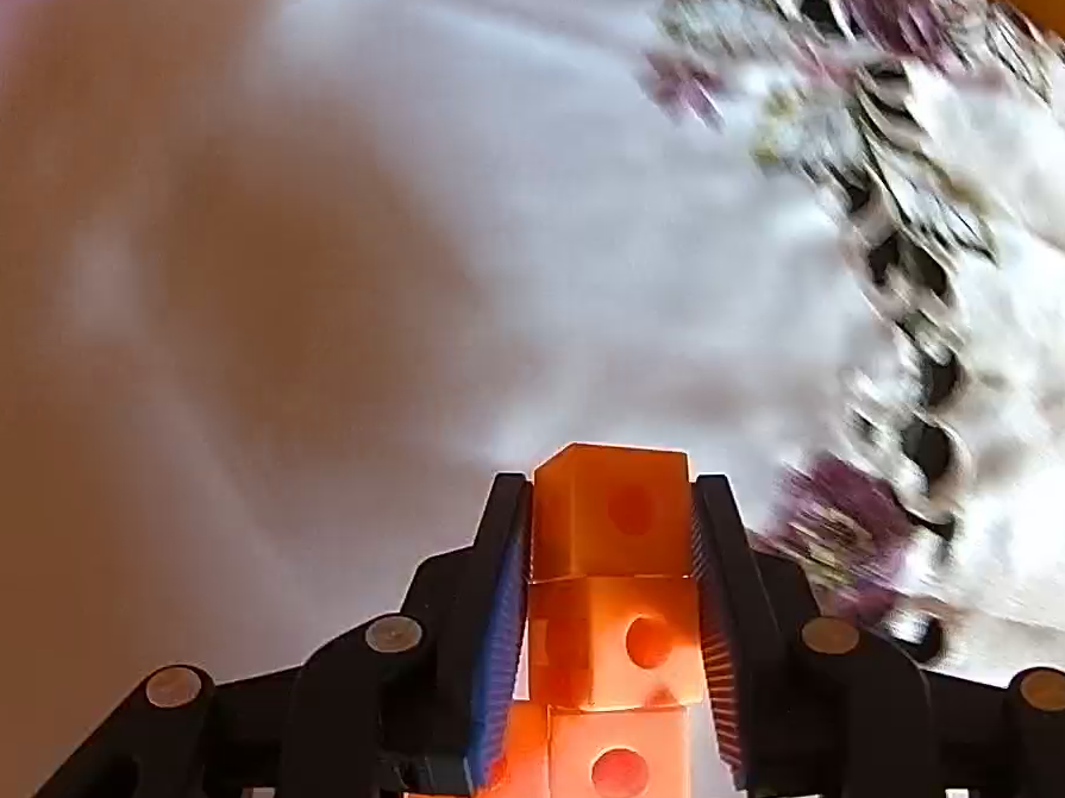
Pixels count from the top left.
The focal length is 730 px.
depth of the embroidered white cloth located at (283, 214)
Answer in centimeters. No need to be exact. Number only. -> 17
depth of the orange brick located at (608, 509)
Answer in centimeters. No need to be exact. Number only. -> 10
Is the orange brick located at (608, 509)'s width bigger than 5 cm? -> No
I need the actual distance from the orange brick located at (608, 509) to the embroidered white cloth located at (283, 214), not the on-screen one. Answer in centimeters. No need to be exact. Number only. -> 12
